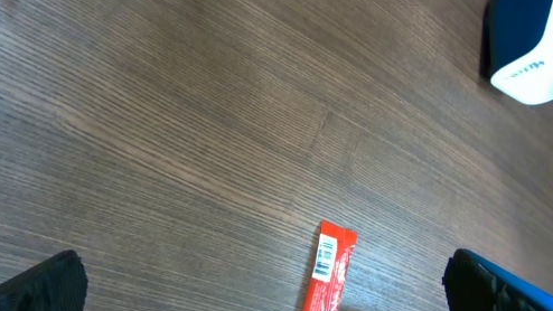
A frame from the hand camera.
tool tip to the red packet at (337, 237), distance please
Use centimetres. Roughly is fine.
about 20 cm
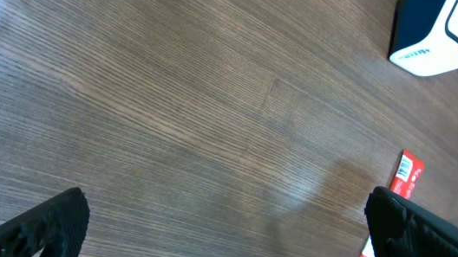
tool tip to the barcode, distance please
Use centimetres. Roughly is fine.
about 38 cm
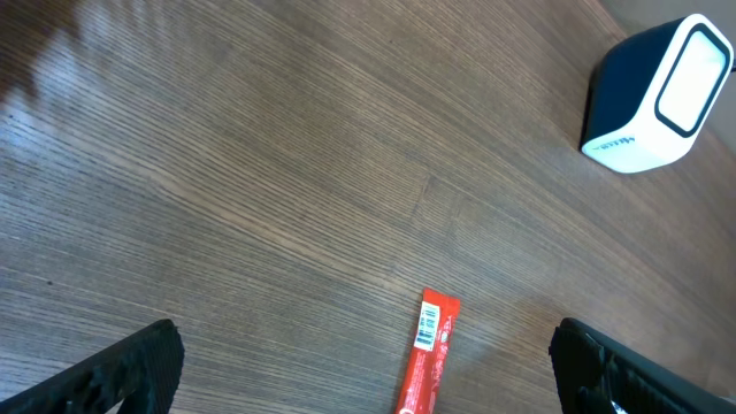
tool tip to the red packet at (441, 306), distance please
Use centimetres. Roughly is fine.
about 20 cm
